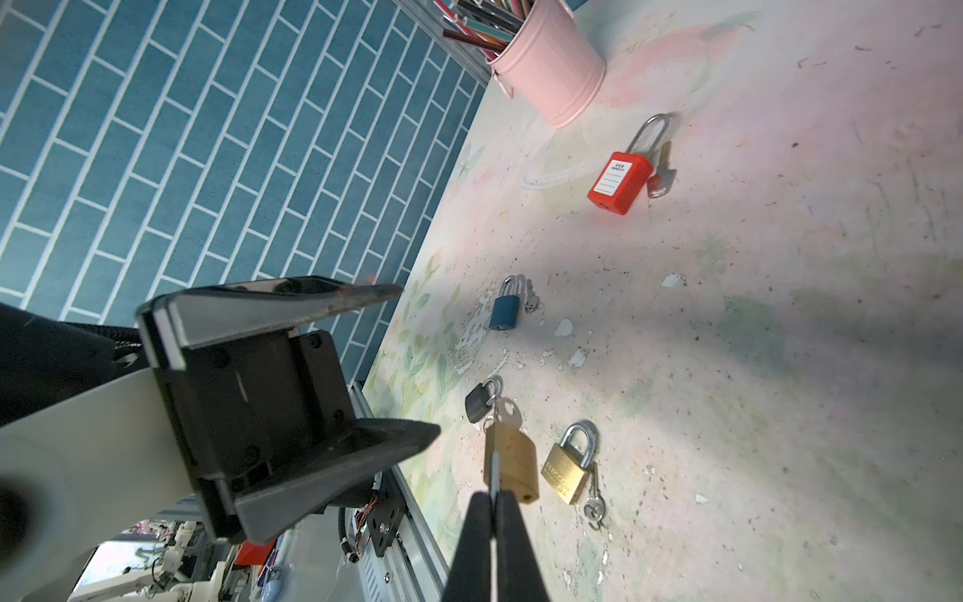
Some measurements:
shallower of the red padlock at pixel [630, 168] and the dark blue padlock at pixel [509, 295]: The red padlock
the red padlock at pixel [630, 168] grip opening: 4 cm
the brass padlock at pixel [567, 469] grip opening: 3 cm
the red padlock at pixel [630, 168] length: 10 cm
